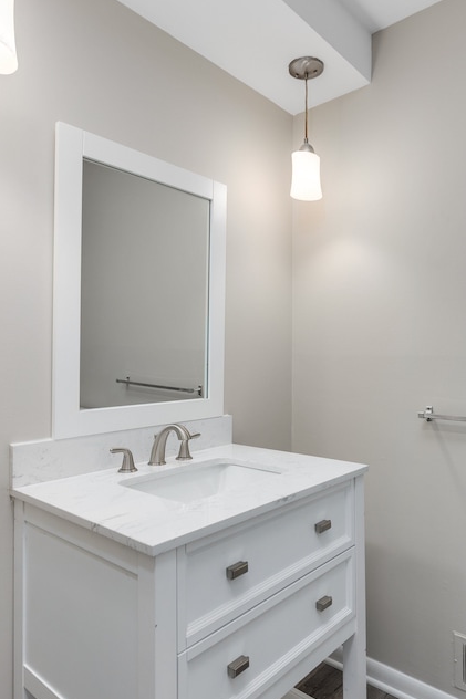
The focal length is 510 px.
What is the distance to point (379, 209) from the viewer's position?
1.86 m

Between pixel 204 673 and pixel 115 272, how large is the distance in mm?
1038

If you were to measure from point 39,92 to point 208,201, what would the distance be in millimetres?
621

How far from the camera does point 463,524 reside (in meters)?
1.62

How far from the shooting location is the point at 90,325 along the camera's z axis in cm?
144

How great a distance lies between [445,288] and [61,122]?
4.15 feet

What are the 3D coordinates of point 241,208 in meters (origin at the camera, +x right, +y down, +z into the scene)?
(0.04, -0.53, 1.92)

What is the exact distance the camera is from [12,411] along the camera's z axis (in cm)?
128

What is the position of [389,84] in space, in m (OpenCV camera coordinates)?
(0.58, -0.97, 1.84)

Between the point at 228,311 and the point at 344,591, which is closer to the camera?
the point at 344,591

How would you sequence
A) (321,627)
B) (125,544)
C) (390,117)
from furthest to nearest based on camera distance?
(390,117), (321,627), (125,544)

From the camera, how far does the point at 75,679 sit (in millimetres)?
1085

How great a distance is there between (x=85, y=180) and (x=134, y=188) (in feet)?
0.56

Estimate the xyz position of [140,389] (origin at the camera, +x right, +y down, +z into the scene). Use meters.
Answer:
(-0.28, 0.12, 1.57)

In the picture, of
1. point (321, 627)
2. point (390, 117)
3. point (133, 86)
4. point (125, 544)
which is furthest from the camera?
point (390, 117)

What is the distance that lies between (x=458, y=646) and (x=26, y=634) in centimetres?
132

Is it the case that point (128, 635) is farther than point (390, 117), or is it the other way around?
point (390, 117)

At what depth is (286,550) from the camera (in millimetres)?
1196

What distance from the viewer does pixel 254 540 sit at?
111cm

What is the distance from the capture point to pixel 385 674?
1.80 metres

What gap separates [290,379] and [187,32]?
131 centimetres

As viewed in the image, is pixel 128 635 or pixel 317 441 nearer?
pixel 128 635

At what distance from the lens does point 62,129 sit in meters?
1.36
